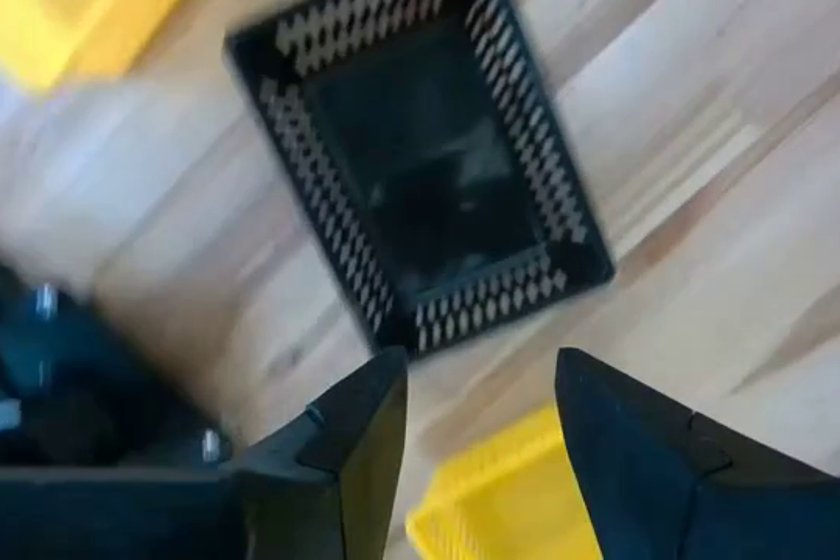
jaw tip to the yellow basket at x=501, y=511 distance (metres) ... 0.230
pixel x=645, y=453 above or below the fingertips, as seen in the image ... below
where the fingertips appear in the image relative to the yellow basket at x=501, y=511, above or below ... above
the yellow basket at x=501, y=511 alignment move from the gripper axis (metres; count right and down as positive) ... 0.023, 0.178
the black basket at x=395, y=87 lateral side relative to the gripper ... left
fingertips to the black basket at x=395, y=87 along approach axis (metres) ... 0.174
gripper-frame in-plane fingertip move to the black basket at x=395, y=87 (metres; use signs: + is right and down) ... -0.036, -0.062
